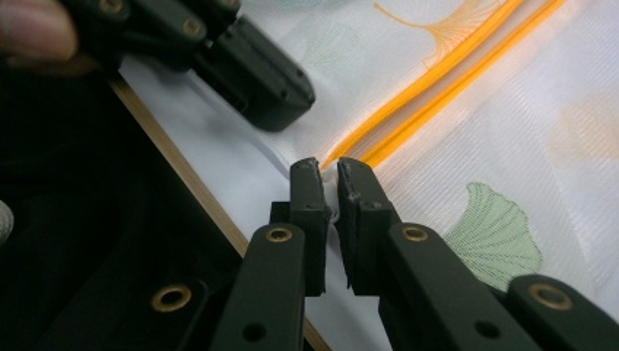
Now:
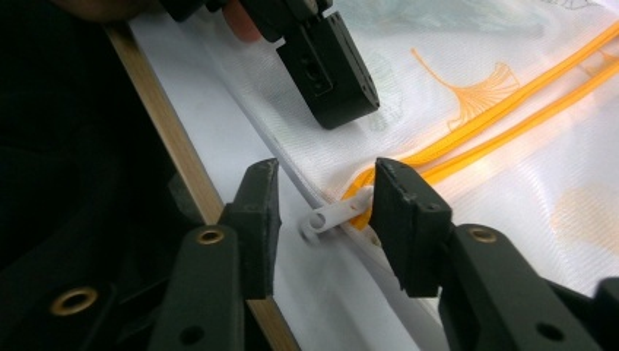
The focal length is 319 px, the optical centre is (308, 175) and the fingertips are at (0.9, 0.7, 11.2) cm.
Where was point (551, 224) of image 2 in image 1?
[546, 146]
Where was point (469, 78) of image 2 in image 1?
[443, 10]
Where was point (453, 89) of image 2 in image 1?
[426, 28]
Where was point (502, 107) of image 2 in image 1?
[484, 30]
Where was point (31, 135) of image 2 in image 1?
[75, 181]
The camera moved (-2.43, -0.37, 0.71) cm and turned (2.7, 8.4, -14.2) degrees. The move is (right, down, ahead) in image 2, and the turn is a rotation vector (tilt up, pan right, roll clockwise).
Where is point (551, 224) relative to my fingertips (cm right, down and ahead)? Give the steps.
Match in image 1: (546, 146)
Lens distortion: small
Corrected for the turn = (546, 146) rotated by (-2.7, -8.4, 14.2) degrees = (479, 211)
Shift in x = 479 - 551 = -72 px
Pixels from centre = 479 - 308 = 171 px
Depth = (focal length * move right - pixels from centre * move ahead) / shift = (319 * (-2.43) - 171 * 0.71) / (-72) = (-775.17 - 121.41) / (-72) = -896.58 / (-72) = 12.5 cm
Right of the camera = (x - centre x) * depth / focal length = (551 - 308) * 12.5 / 319 = 9.5 cm
Down from the camera = (y - centre y) * depth / focal length = (224 - 175) * 12.5 / 319 = 1.9 cm
Offset = (right, down, depth) - fingertips = (9.5, 1.9, 12.5) - (0.9, 0.7, 11.2) = (8.6, 1.2, 1.3) cm
Between the fingers? no
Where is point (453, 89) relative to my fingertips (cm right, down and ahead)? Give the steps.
Match in image 1: (426, 28)
Lens distortion: small
Corrected for the turn = (426, 28) rotated by (-2.7, -8.4, 14.2) degrees = (402, 78)
Shift in x = 402 - 453 = -51 px
Pixels from centre = 402 - 308 = 94 px
Depth = (focal length * move right - pixels from centre * move ahead) / shift = (319 * (-2.43) - 94 * 0.71) / (-51) = (-775.17 - 66.74) / (-51) = -841.91 / (-51) = 16.5 cm
Right of the camera = (x - centre x) * depth / focal length = (453 - 308) * 16.5 / 319 = 7.5 cm
Down from the camera = (y - centre y) * depth / focal length = (89 - 175) * 16.5 / 319 = -4.4 cm
Offset = (right, down, depth) - fingertips = (7.5, -4.4, 16.5) - (0.9, 0.7, 11.2) = (6.6, -5.1, 5.3) cm
Between the fingers? no
